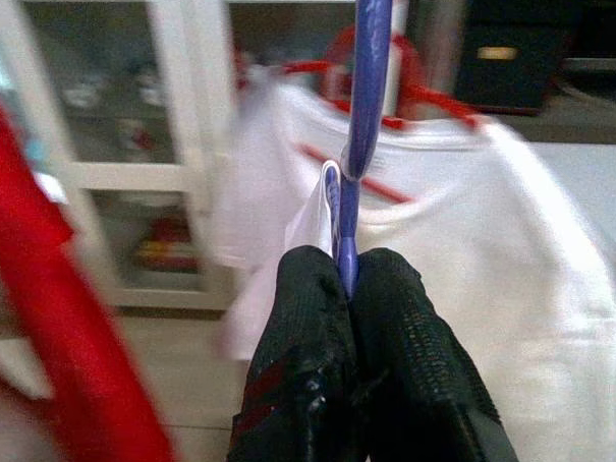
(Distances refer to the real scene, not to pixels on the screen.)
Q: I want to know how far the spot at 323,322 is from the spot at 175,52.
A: 79.8 centimeters
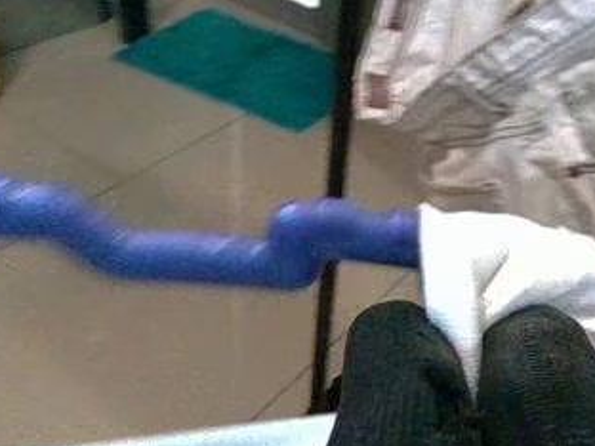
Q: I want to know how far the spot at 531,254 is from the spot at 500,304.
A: 1.0 centimeters
